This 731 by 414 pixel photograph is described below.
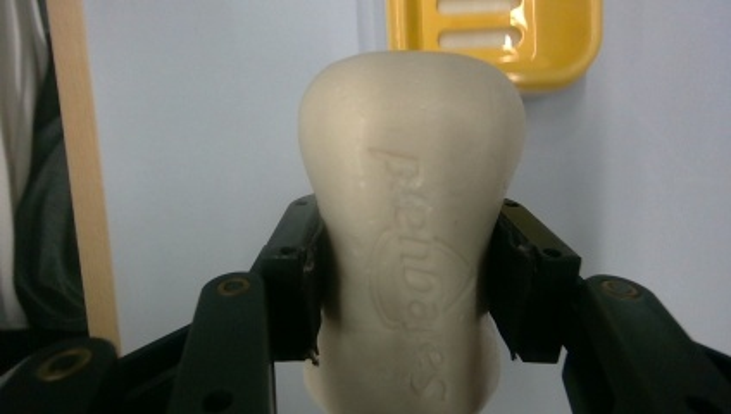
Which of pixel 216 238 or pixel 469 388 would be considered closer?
pixel 469 388

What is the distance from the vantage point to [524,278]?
7.2 cm

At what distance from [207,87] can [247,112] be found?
0.025 metres

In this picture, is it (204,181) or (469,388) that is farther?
(204,181)

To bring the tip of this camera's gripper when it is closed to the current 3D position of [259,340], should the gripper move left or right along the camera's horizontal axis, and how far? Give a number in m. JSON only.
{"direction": "left", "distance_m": 0.024}

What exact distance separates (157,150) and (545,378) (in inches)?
10.15

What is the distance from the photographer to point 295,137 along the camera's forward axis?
204 millimetres

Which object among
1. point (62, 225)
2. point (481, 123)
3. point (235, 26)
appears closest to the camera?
point (481, 123)

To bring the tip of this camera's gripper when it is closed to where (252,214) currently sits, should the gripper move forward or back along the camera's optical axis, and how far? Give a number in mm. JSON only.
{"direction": "forward", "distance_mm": 96}

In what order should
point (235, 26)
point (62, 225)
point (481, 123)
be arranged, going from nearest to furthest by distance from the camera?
point (481, 123)
point (235, 26)
point (62, 225)

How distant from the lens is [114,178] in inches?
8.10

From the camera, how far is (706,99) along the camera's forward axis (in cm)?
20.4

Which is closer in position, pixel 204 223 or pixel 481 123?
pixel 481 123

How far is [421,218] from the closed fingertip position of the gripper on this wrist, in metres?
0.045

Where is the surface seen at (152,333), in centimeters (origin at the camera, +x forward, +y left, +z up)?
(21.5, 12.3, -7.4)

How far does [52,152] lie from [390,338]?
28.7 cm

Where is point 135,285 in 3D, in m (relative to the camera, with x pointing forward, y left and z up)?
(0.212, 0.131, -0.045)

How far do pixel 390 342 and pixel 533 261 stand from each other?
31 millimetres

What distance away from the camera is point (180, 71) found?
20.0 centimetres

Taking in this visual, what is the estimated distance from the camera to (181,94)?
0.201 metres

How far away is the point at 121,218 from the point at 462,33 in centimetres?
20.9

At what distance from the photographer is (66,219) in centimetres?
25.4

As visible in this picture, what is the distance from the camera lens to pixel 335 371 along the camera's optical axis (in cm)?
8.0

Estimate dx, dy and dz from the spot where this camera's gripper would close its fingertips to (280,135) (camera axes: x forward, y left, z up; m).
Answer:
(0.092, 0.055, 0.045)

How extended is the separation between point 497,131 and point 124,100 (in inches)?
8.22

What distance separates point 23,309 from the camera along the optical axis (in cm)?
27.3

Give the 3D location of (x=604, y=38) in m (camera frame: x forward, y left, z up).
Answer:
(0.199, -0.128, 0.090)
